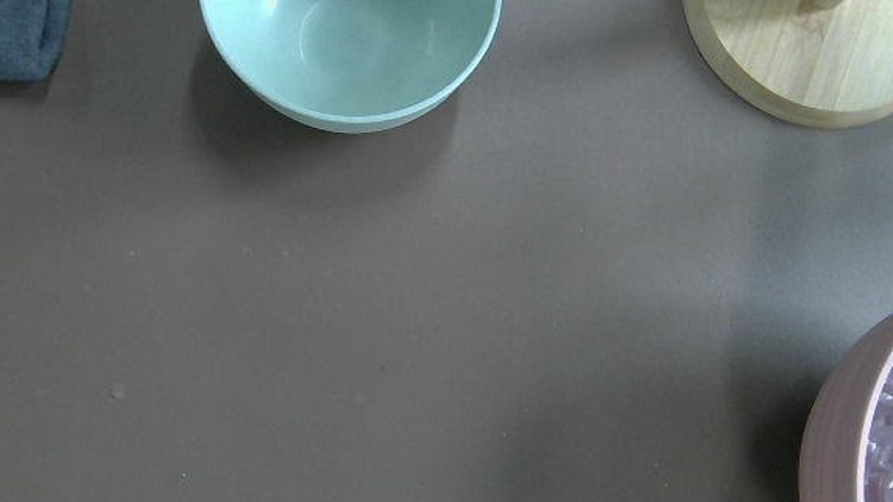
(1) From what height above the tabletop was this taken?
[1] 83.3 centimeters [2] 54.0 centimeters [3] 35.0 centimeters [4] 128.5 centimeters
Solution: [3]
